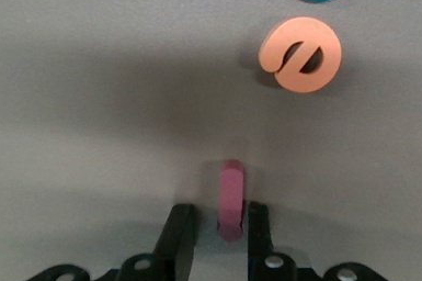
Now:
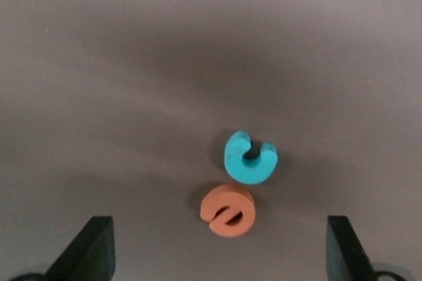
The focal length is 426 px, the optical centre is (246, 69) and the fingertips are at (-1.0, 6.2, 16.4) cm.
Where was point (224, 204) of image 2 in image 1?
[294, 39]
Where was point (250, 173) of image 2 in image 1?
out of view
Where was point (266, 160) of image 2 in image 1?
out of view
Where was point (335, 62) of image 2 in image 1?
out of view
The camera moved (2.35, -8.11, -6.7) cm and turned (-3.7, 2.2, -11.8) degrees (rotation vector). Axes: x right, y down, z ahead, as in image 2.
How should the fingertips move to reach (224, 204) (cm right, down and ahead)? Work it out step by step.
Same point in image 1: (294, 39)
Lens distortion: small
With the camera's turn undone = (294, 39) rotated by (3.7, -2.2, 11.8) degrees = (286, 20)
Disparity in y = 20 − 204 = -184 px
Pixels from centre = 20 − 69 = -49 px
Depth = (focal length × move down − pixels from centre × move ahead) / disparity = (426 × (-8.11) − (-49) × (-6.7)) / (-184) = (-3454.86 − 328.3) / (-184) = -3783.16 / (-184) = 20.6 cm
Right of the camera = (x − centre x) × depth / focal length = (224 − 246) × 20.6 / 426 = -1.1 cm
Down from the camera = (y − centre y) × depth / focal length = (204 − 69) × 20.6 / 426 = 6.5 cm
From the fingertips = (right, down, depth) − fingertips = (-1.1, 6.5, 20.6) − (-1.0, 6.2, 16.4) = (-0.1, 0.3, 4.2) cm
Between the fingers? no
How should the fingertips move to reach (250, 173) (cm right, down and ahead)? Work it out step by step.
Same point in image 1: out of view, so can't triangulate
Estimated depth ≈ 20.1 cm
Right of the camera = (x − centre x) × depth / focal length = (250 − 246) × 20.1 / 426 = 0.2 cm
Down from the camera = (y − centre y) × depth / focal length = (173 − 69) × 20.1 / 426 = 4.9 cm
From the fingertips = (right, down, depth) − fingertips = (0.2, 4.9, 20.1) − (-1.0, 6.2, 16.4) = (1.2, -1.3, 3.7) cm
Between the fingers? no
